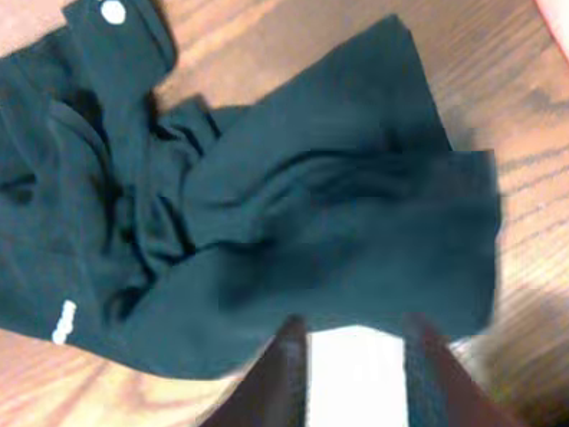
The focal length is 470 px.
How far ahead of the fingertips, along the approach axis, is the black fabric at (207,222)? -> 248 mm
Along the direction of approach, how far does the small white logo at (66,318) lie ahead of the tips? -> 231 mm
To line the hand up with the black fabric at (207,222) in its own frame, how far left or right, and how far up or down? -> left 116 mm, then down 114 mm
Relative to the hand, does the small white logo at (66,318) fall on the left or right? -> left
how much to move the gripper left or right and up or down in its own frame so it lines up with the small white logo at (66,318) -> left 241 mm, then down 198 mm
